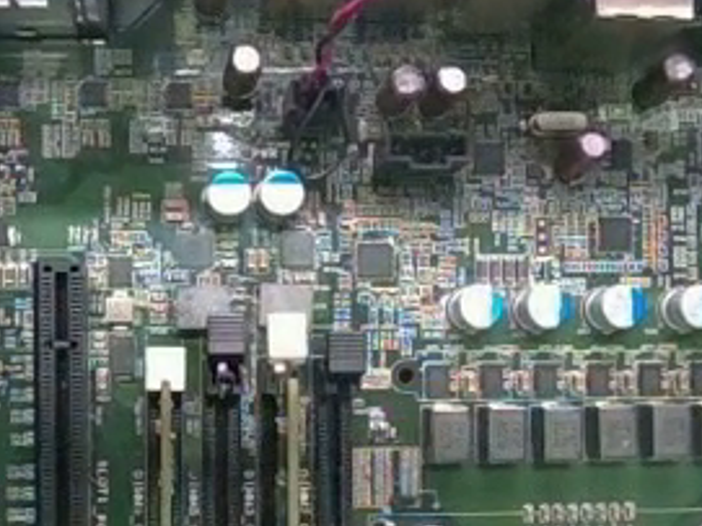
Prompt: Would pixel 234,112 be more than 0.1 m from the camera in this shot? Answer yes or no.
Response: Yes.

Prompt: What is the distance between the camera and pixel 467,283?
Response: 0.197 m.

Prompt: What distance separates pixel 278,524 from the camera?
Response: 0.181 m.

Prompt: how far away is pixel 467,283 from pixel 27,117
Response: 0.087 m.

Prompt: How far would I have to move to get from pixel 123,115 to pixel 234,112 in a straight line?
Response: 0.021 m.

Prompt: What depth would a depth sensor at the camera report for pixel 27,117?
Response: 0.186 m.

